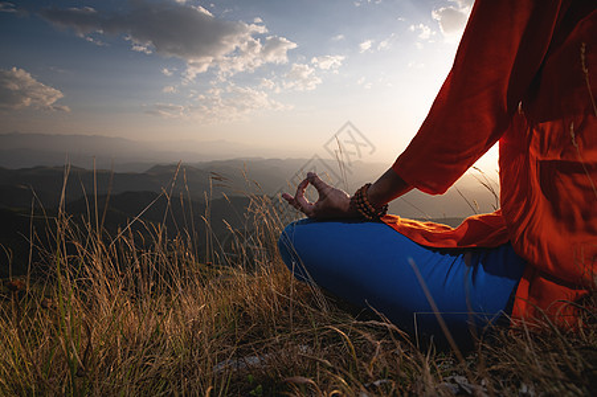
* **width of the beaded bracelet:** 7.0 centimetres.
